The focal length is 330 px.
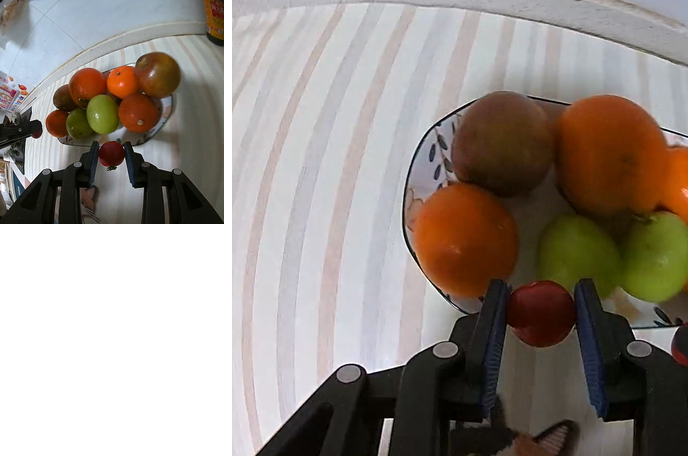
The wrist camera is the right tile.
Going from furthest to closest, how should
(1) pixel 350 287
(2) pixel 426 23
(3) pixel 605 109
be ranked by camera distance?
(2) pixel 426 23, (1) pixel 350 287, (3) pixel 605 109

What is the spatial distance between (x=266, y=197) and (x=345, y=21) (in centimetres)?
17.9

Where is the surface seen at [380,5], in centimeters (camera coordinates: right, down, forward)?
(-9.2, -21.1, 25.8)

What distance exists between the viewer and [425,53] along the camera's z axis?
248 millimetres

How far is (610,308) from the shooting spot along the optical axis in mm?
197

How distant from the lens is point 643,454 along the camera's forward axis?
0.041 m

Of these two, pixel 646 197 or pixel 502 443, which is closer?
pixel 646 197

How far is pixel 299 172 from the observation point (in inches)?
9.12

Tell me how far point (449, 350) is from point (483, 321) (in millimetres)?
15

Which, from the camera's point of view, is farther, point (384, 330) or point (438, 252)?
point (384, 330)

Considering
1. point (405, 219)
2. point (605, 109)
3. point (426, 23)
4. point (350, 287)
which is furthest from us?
point (426, 23)

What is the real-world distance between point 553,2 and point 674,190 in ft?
0.640

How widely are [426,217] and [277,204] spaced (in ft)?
0.476

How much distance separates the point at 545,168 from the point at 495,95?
0.051m

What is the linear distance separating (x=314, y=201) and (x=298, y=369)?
126 mm

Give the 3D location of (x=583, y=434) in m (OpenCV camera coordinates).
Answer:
(0.082, 0.160, 0.196)

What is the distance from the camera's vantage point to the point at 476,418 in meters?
0.069

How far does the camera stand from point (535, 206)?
21.9cm

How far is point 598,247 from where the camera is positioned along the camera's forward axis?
166mm

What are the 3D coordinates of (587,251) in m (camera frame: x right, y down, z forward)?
(0.068, 0.014, 0.165)

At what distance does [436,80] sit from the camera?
24.3 cm

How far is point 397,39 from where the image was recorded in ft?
0.824
